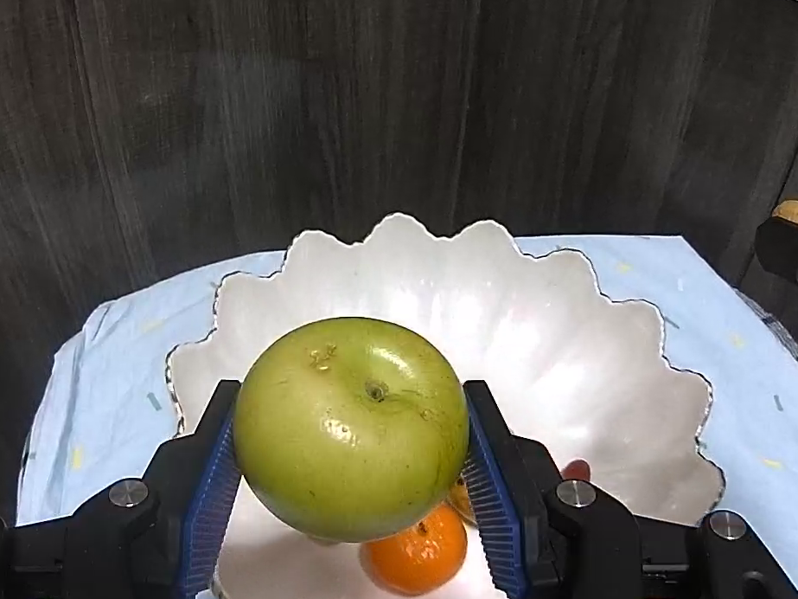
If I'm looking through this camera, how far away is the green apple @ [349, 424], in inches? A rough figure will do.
about 3 inches
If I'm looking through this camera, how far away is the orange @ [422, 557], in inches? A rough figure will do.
about 8 inches
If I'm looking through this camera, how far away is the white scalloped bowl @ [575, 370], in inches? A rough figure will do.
about 12 inches
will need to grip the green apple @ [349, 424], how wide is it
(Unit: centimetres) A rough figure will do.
about 4 centimetres
